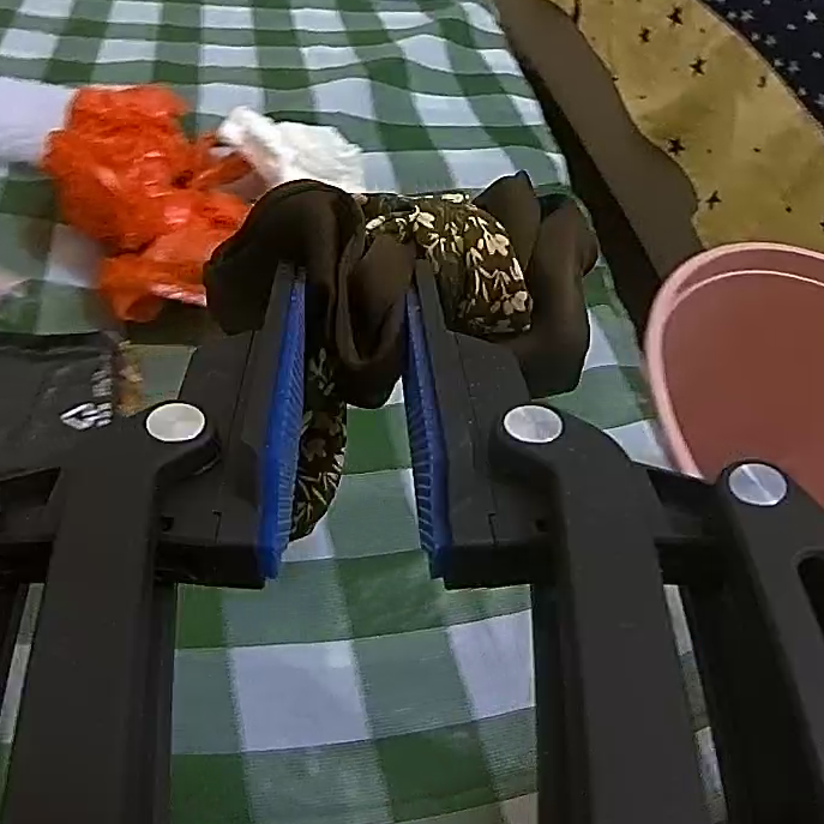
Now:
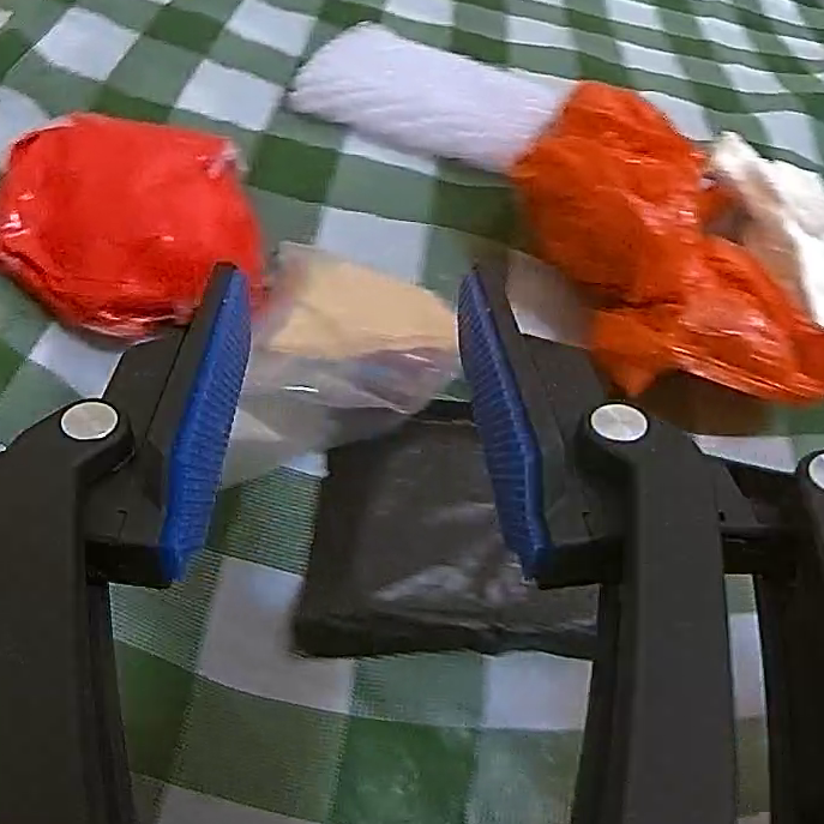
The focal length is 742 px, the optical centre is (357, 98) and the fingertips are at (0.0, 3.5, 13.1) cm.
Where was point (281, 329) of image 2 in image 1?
out of view
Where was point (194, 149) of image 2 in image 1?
out of view
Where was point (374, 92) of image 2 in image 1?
out of view
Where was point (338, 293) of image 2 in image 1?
out of view
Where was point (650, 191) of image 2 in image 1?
[117, 161]
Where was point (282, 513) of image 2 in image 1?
out of view
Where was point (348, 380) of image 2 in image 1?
out of view
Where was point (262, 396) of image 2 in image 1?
out of view
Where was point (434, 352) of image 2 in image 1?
out of view
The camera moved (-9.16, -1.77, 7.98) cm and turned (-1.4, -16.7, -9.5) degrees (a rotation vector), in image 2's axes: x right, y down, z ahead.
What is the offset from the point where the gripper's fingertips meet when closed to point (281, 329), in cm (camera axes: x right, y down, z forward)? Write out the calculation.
Match in image 1: out of view, so can't triangulate
Estimated depth ≈ 15.6 cm
Right of the camera ≈ -1.7 cm
Down from the camera ≈ 5.0 cm
Offset = (right, down, depth) - fingertips = (-1.7, 5.0, 15.6) - (0.0, 3.5, 13.1) = (-1.7, 1.5, 2.5) cm
Between the fingers? no
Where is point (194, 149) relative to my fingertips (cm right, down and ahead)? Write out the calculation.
Match in image 1: out of view, so can't triangulate
Estimated depth ≈ 20.7 cm
Right of the camera = (x - centre x) × depth / focal length = (194 - 357) × 20.7 / 742 = -4.5 cm
Down from the camera = (y - centre y) × depth / focal length = (149 - 98) × 20.7 / 742 = 1.4 cm
Offset = (right, down, depth) - fingertips = (-4.5, 1.4, 20.7) - (0.0, 3.5, 13.1) = (-4.5, -2.1, 7.6) cm
Between the fingers? no
